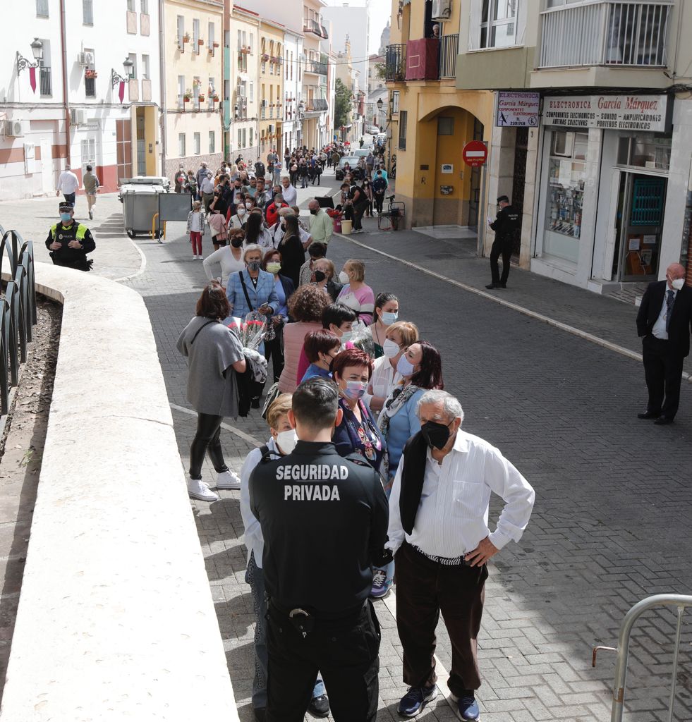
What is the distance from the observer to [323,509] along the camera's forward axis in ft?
12.2

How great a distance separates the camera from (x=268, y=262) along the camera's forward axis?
11141 mm

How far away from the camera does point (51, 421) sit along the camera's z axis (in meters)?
4.32

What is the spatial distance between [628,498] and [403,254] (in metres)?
17.9

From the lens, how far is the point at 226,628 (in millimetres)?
5496

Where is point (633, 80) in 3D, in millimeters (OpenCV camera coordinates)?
(4923, -4809, 16016)

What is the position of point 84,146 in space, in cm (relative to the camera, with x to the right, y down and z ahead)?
(-1164, -955, 4153)

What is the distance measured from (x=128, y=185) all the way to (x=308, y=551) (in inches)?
1139

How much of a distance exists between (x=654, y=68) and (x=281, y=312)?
9.38 meters

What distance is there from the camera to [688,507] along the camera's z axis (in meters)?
7.98

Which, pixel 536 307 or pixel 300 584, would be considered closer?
pixel 300 584

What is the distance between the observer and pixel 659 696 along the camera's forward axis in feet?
16.6

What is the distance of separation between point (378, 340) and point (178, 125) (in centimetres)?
4602

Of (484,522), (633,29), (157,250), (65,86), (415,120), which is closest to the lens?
(484,522)

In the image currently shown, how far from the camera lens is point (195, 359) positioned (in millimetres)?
7227

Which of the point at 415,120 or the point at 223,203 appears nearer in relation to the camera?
the point at 223,203

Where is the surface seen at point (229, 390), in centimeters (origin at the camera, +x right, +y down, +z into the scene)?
(-90, 23, 726)

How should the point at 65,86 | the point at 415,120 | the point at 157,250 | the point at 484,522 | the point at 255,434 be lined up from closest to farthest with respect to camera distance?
the point at 484,522, the point at 255,434, the point at 157,250, the point at 415,120, the point at 65,86

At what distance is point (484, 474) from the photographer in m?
4.49

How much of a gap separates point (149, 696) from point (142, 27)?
48.1 meters

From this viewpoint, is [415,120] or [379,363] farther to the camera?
[415,120]

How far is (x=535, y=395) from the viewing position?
450 inches

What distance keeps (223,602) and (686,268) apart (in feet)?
40.0
